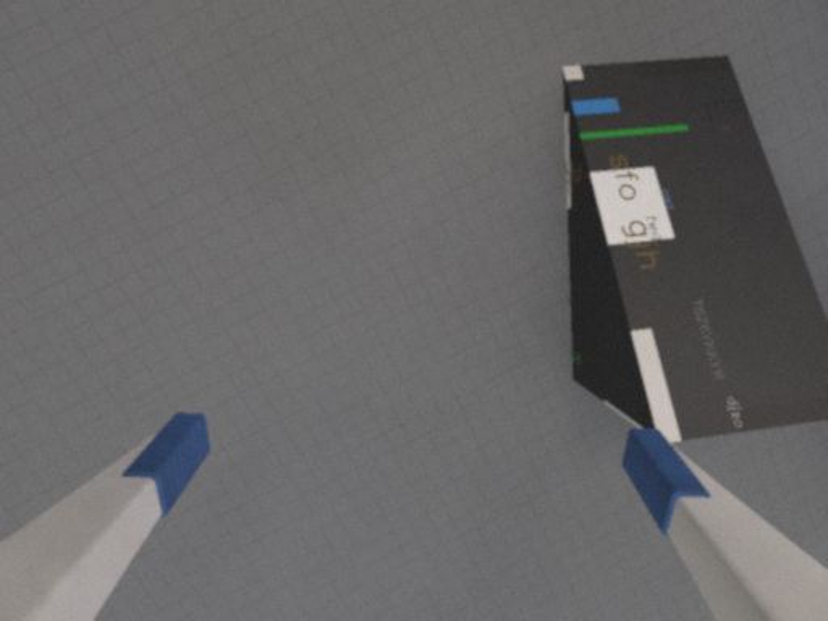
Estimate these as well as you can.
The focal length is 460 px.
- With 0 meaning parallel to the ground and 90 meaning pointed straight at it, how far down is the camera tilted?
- approximately 78 deg
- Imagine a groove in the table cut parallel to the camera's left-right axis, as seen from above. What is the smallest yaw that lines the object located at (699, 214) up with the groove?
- approximately 85 deg
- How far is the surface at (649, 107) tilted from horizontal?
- approximately 26 deg
